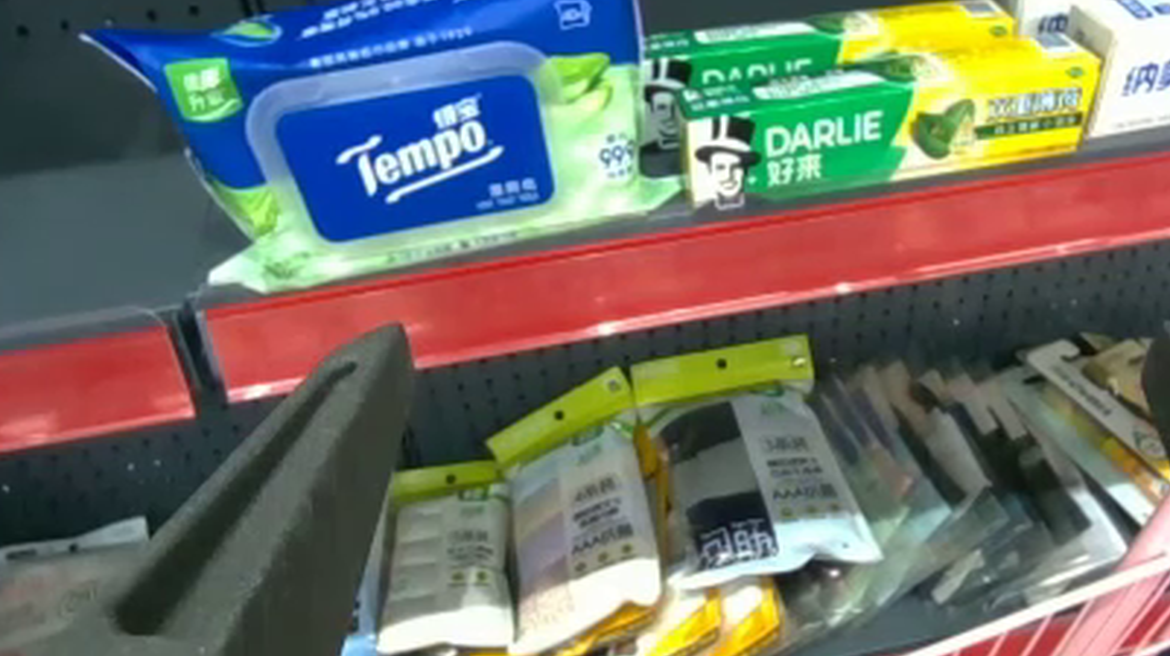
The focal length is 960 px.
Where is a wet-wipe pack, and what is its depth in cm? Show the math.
Location: (407, 118)
Opposite edges: (193, 159), (637, 71)
Size in pixels = sqrt((637 - 193)**2 + (159 - 71)**2) = 453 px
Actual size ~ 17.4 cm
Depth = focal length * actual size / size in pixels = 960 * 17.4 / 453 = 36.9 cm
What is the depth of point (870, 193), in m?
0.449
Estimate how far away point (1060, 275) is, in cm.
87.7
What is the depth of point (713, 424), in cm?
78.5
